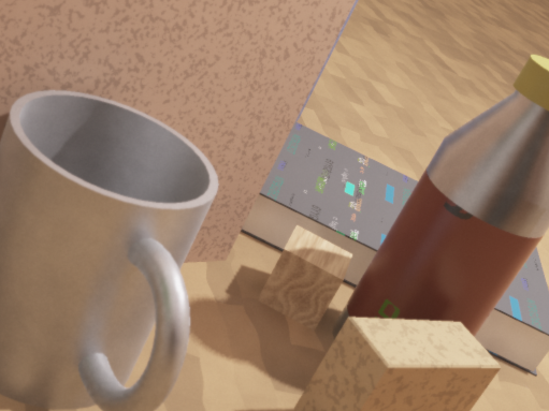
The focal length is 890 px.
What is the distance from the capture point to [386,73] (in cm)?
88.4

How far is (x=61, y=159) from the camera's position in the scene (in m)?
0.318

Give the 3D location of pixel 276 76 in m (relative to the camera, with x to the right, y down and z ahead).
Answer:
(0.001, -0.053, 0.372)

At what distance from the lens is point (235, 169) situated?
0.392 meters

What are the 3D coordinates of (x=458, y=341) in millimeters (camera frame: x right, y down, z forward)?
(71, 53, 351)

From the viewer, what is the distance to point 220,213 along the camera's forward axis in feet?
1.325

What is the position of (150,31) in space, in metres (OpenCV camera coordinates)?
(-0.044, -0.062, 0.317)

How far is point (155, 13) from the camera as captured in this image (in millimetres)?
313

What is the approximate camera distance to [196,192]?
0.999ft

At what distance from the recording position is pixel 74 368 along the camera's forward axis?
0.935 feet

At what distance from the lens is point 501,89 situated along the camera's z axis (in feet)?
3.450

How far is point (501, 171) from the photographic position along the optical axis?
353 millimetres
